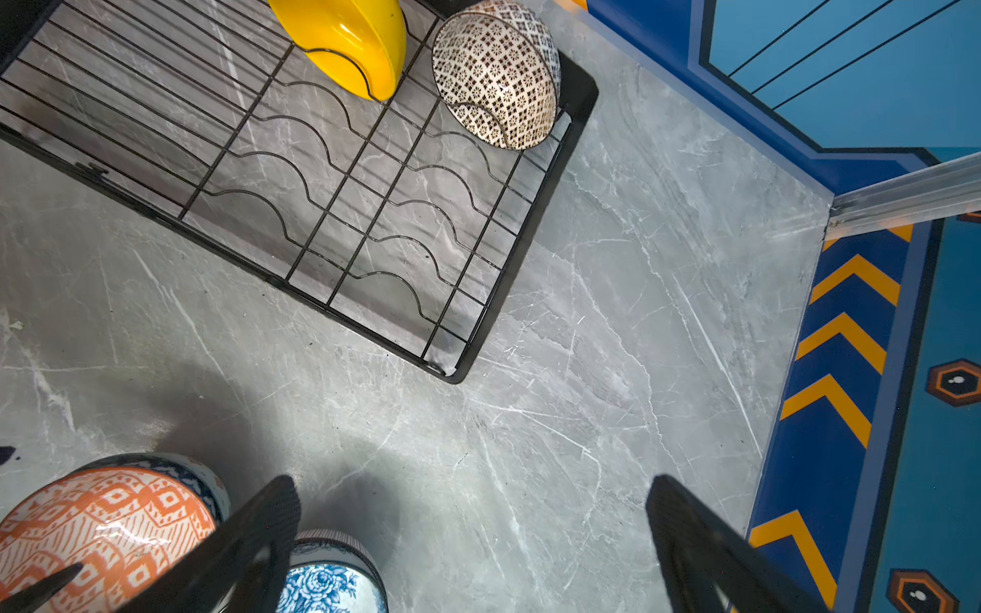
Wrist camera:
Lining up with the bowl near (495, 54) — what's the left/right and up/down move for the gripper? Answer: 0.6 inches to the right and 4.8 inches up, then it's aligned.
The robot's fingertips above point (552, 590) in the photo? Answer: Yes.
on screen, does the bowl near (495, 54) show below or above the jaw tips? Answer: In the image, the bowl near (495, 54) is above the jaw tips.
